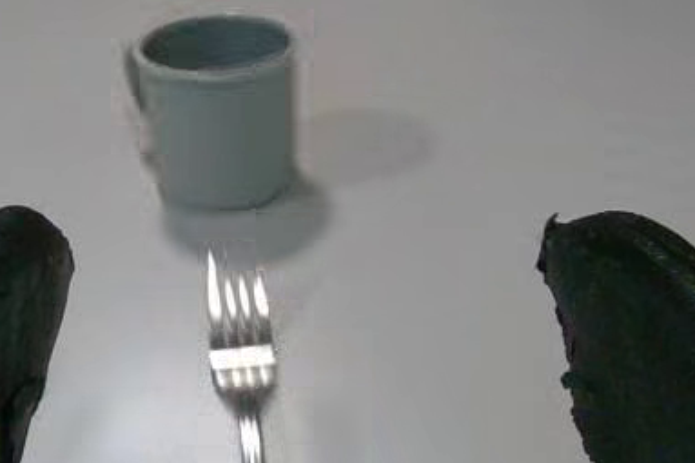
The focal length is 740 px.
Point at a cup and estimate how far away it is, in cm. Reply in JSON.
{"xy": [209, 78], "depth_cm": 32.8}
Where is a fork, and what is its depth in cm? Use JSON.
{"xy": [242, 356], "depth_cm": 28.6}
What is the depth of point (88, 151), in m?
0.428
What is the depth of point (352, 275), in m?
0.328
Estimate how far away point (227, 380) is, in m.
0.277
